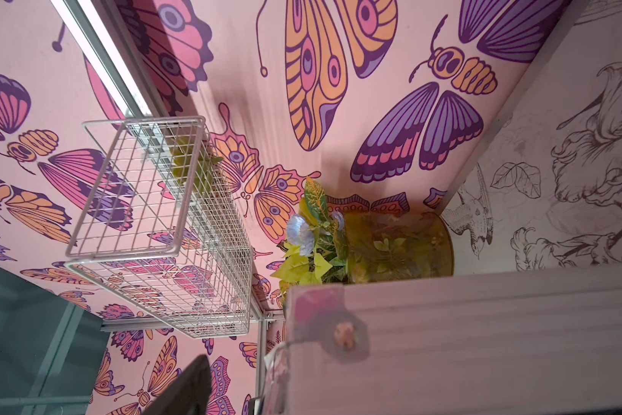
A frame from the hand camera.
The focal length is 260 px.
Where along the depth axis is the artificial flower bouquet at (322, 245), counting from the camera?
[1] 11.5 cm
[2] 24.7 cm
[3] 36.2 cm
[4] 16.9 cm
3
